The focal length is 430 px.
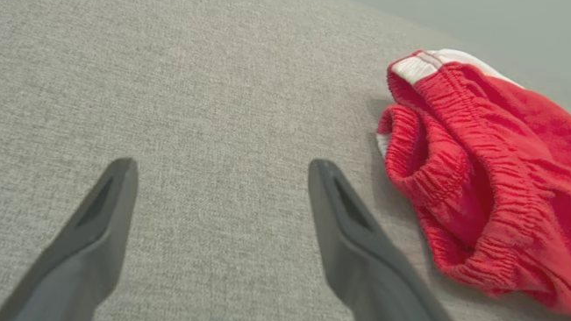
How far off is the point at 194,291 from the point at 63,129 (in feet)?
0.266

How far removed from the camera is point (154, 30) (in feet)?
0.737

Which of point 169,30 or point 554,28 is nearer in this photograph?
point 169,30

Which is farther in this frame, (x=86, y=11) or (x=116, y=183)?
(x=86, y=11)

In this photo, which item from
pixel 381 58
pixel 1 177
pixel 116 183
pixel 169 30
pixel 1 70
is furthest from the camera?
pixel 381 58

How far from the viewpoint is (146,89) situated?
0.629 feet

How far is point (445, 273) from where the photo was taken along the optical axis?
0.195 m

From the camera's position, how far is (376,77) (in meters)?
0.294

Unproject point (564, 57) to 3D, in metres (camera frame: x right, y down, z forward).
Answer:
(0.495, -0.186, 0.842)

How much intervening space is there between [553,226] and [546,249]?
13 mm

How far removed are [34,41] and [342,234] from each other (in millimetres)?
169

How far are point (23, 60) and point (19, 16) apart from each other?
0.034 meters

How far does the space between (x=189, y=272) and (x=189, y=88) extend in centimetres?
9.6

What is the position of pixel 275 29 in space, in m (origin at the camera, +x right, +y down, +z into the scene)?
(-0.007, -0.087, 0.283)

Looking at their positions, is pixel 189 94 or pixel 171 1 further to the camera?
pixel 171 1

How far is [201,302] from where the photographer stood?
14.1 cm

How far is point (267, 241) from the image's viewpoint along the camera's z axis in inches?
6.61

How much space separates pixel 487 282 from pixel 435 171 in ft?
0.163

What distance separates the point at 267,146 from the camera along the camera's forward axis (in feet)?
0.660

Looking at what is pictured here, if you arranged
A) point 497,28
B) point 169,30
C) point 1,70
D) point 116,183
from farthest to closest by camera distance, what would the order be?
point 497,28 > point 169,30 > point 1,70 > point 116,183

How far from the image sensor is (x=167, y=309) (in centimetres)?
13.5

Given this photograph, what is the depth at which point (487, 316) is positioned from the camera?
0.646ft

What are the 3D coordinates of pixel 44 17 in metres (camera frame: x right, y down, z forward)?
(-0.118, -0.071, 0.192)
